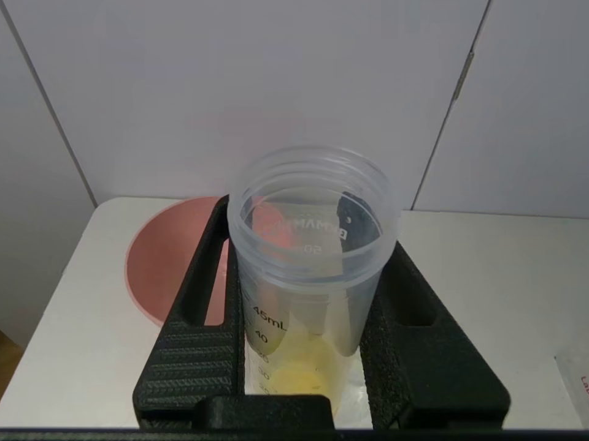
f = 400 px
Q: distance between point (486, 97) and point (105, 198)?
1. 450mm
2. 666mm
1

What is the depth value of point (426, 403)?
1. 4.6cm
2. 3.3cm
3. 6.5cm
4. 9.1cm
3

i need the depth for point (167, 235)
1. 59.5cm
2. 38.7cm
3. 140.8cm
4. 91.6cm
2

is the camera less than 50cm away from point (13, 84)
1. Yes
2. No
1

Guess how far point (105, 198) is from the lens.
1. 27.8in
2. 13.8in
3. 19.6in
3

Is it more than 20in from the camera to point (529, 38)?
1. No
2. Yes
1

